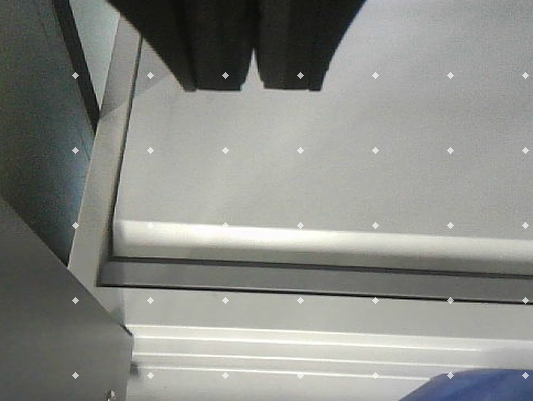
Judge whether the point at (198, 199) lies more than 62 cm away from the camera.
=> No.
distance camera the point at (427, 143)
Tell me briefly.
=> 40 cm.
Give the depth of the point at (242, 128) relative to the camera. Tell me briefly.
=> 39 cm from the camera.
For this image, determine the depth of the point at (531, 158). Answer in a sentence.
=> Its depth is about 40 cm.
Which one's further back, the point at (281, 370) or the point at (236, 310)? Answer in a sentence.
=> The point at (281, 370) is further away.
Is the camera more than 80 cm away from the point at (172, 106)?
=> No.
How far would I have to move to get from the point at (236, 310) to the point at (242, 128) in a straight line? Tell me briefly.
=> Straight line: 13 cm.
